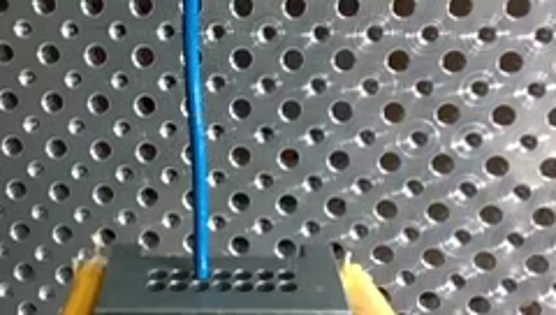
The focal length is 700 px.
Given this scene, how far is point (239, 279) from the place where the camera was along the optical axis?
11.8cm

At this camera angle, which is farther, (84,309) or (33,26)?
(33,26)

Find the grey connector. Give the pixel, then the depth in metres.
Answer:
(221, 299), 0.111 metres

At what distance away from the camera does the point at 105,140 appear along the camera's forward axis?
0.291m

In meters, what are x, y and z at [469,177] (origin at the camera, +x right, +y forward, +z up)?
(0.075, 0.284, -0.008)

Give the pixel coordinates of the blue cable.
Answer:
(195,98)

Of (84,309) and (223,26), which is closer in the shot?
(84,309)

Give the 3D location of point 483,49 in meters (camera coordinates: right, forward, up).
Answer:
(0.076, 0.270, 0.040)

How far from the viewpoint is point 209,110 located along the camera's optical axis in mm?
284

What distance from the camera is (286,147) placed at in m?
0.286

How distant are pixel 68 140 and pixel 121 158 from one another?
0.024 metres

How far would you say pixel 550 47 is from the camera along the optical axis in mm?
269

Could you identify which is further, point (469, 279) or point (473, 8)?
point (469, 279)

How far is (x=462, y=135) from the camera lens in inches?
11.02

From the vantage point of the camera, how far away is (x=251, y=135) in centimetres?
28.5

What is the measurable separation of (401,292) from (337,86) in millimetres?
93

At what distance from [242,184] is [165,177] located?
0.033 meters

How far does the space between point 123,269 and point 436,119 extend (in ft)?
0.614

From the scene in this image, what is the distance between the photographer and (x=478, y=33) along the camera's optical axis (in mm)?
272
